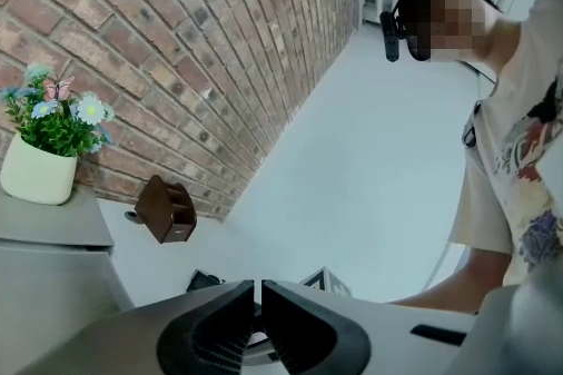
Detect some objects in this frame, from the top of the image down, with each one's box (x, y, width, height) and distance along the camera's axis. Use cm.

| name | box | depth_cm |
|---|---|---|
| brown wooden box | [135, 175, 62, 69] | 38.0 |
| small black object | [187, 269, 38, 24] | 31.4 |

